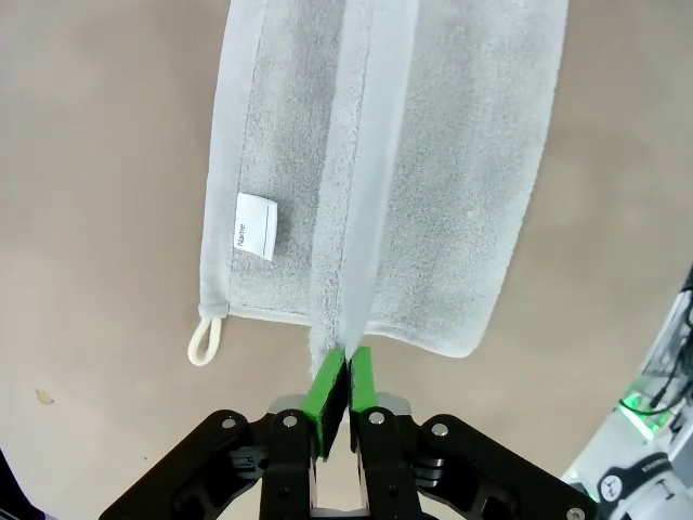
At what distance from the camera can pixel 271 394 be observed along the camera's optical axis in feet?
0.827

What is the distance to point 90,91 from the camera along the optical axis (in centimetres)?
16.8

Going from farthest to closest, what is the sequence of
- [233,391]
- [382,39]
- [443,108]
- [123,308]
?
[233,391]
[123,308]
[443,108]
[382,39]

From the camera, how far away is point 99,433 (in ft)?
0.872

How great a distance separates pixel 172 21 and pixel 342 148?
0.113 metres

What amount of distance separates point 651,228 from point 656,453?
1.248ft

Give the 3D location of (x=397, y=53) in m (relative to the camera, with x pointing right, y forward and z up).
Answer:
(0.025, 0.169, 0.104)

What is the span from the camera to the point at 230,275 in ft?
0.709

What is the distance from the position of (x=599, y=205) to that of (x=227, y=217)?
22.5cm

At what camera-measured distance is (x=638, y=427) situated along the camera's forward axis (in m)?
0.416

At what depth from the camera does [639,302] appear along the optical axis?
245 millimetres

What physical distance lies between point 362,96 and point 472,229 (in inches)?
3.82

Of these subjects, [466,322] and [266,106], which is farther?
[466,322]

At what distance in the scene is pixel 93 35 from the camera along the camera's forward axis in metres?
0.155

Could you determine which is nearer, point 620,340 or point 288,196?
point 288,196

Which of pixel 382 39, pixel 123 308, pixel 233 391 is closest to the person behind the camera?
pixel 382 39

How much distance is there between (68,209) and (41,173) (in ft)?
0.099

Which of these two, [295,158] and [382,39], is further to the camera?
[295,158]

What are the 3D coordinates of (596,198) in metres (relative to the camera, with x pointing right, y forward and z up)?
(0.158, 0.210, 0.044)

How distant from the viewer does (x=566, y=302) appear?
23.8cm

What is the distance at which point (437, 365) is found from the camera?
251 millimetres

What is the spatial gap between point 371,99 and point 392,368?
0.165 meters

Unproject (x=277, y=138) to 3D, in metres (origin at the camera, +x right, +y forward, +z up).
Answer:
(-0.034, 0.188, 0.065)
